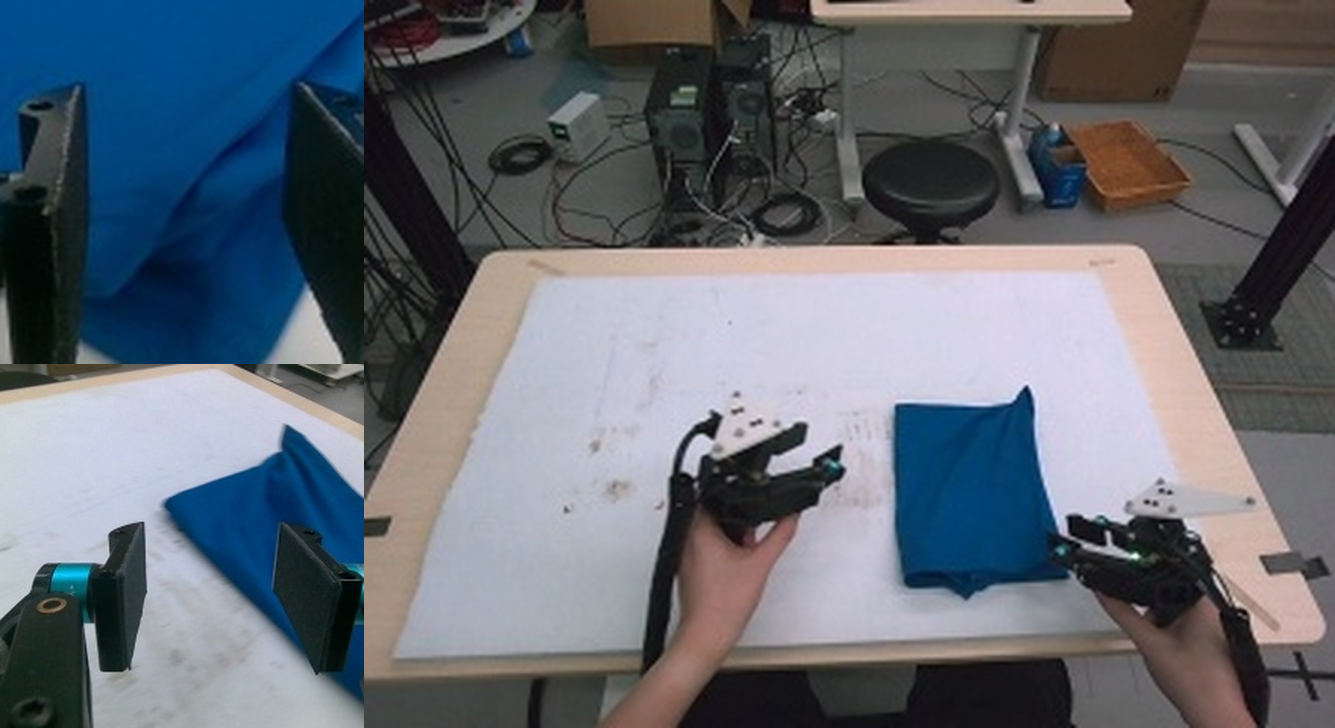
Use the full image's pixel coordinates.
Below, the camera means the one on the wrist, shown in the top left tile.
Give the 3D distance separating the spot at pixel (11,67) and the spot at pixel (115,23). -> 3.0 cm
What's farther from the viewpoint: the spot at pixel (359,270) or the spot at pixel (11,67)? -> the spot at pixel (11,67)
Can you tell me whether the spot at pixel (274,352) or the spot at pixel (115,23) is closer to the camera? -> the spot at pixel (274,352)
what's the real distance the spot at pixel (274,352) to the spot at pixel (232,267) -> 1.9 cm
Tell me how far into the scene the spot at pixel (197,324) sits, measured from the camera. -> 14.3 cm
